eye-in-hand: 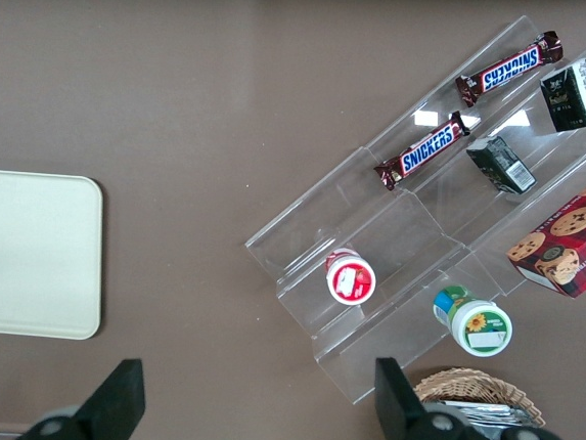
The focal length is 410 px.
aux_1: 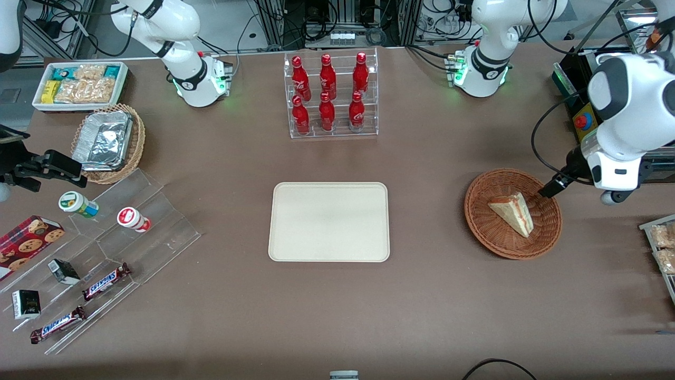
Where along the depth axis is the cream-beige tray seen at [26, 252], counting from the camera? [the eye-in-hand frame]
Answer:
Approximately 633 millimetres.
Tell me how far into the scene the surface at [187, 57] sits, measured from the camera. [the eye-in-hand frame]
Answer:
Approximately 587 millimetres.
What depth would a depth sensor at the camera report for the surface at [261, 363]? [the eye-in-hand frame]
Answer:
Approximately 639 millimetres.
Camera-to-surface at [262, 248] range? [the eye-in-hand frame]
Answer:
Approximately 612 millimetres.
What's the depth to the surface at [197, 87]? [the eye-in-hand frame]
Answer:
Approximately 591 millimetres.
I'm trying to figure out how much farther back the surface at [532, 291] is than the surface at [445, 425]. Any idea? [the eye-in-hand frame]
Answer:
Approximately 506 millimetres.
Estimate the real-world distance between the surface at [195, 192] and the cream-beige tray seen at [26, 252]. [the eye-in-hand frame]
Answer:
Approximately 287 millimetres.
